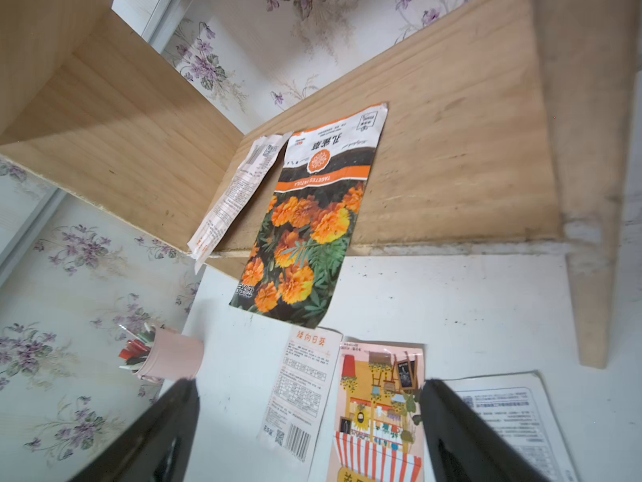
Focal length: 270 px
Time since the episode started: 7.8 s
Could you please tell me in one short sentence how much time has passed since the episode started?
7.8 s have passed since the episode started.

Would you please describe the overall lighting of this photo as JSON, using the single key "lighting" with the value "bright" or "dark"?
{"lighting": "bright"}

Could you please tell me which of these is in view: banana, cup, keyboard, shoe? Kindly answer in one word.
Cup

quick q: the orange-marigold seed bag seen at (308,226) farther from cam than the white printed seed bag seen at (237,193)?
No

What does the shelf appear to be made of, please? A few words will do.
Light-coloured wood

